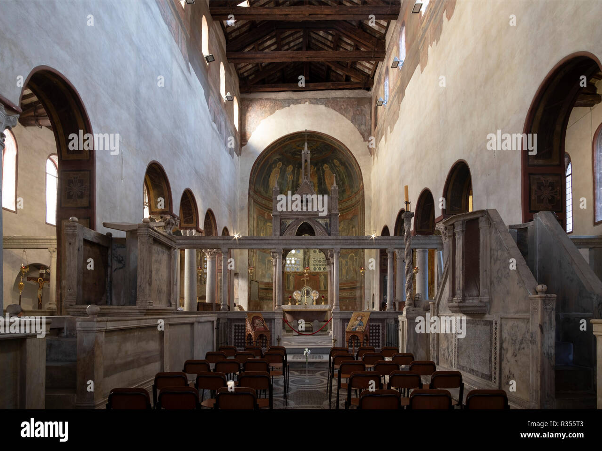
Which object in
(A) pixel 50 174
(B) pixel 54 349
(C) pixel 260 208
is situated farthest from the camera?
(C) pixel 260 208

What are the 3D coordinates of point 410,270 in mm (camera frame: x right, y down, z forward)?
(2782, 1135, 12642)

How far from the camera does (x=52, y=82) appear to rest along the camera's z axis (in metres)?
10.7

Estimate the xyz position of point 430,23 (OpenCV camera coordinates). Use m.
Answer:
(4.69, -7.32, 18.08)

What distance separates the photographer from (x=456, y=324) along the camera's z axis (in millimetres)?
9329

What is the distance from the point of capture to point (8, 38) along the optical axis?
8.57 meters

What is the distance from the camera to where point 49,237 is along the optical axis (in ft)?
53.0

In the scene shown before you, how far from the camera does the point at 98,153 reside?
12223mm

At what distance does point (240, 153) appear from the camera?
1308 inches

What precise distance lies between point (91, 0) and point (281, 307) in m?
10.6

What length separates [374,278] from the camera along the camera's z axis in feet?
99.2

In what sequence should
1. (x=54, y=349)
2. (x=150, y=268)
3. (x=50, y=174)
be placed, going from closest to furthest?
1. (x=54, y=349)
2. (x=150, y=268)
3. (x=50, y=174)

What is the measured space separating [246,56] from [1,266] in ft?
75.5

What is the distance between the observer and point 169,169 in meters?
18.1

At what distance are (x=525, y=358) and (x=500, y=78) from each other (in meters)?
7.72

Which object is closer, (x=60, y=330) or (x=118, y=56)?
(x=60, y=330)

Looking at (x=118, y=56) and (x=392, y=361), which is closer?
(x=392, y=361)

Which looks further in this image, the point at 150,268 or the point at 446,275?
the point at 150,268

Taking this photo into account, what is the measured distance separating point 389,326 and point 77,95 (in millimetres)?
11460

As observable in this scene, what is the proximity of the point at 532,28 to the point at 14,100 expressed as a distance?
10.3 meters

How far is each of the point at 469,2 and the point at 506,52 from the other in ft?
10.2

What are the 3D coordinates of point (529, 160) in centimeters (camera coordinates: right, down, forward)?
(501, -144, 1095)

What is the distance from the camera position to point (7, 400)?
4.88 m
